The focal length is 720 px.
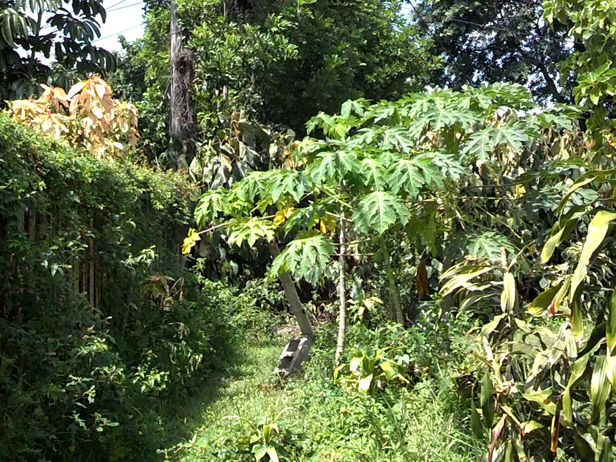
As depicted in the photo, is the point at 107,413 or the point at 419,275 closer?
the point at 107,413

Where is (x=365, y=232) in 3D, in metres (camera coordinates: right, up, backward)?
(0.35, -0.01, -4.38)

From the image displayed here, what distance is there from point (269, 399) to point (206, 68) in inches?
253

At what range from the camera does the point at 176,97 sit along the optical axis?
10.1 meters

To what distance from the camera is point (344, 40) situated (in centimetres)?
1203

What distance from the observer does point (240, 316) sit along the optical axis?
8136mm

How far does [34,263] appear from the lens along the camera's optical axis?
405 cm

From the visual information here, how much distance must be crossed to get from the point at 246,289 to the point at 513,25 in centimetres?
1351

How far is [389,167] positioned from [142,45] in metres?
11.6

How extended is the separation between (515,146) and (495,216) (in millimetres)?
1068

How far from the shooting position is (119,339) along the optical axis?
232 inches

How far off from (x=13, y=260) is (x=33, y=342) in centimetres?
48

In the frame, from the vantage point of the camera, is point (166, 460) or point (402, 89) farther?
point (402, 89)

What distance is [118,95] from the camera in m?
15.5

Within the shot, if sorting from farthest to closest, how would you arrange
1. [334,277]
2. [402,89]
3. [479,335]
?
[402,89], [334,277], [479,335]

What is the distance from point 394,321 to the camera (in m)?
5.62

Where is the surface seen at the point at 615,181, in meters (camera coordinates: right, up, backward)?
(1.29, 0.21, -3.04)

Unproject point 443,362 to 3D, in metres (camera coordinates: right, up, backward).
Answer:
(0.84, -0.82, -4.50)

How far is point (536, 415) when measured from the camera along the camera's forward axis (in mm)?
3371

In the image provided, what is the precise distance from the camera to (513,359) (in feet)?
11.7

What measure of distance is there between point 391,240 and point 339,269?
802mm

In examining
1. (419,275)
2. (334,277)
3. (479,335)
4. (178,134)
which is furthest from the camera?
(178,134)

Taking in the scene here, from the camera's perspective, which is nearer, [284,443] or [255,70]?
[284,443]
